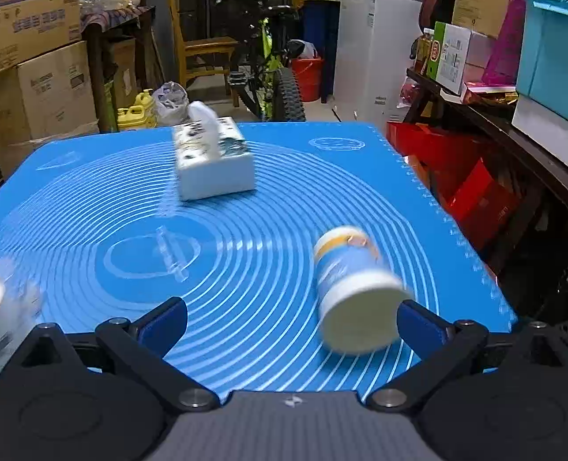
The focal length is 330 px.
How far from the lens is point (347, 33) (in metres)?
1.52

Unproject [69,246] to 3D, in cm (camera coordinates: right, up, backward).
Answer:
(-23.7, -1.9, -31.0)

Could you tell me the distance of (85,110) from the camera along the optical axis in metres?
1.03

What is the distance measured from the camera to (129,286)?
0.27 metres

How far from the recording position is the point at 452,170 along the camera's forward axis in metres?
0.96

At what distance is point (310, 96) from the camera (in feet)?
6.91

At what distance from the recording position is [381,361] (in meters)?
0.22

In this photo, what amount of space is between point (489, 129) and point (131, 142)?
2.608ft

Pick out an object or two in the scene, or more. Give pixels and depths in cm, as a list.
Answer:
- white tissue box [214,162]: 35.9 cm
- blue mat [250,217]: 35.8 cm

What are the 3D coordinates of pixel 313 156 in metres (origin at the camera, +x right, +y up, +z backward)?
(0.043, 0.108, -0.474)

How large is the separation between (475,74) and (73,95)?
132.4 centimetres

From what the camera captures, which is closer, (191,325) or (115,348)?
(115,348)

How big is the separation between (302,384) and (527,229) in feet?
2.08

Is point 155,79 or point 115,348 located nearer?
point 115,348

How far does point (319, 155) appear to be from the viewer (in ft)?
1.57

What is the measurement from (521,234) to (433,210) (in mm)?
393

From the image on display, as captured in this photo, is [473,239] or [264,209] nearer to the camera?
[264,209]

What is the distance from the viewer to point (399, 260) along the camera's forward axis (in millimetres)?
310
